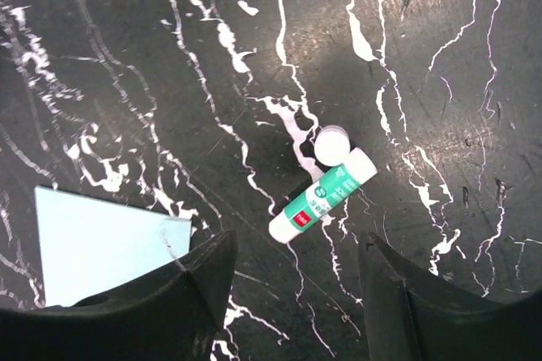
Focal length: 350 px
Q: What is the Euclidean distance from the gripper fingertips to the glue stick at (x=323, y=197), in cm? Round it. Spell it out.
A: Six centimetres
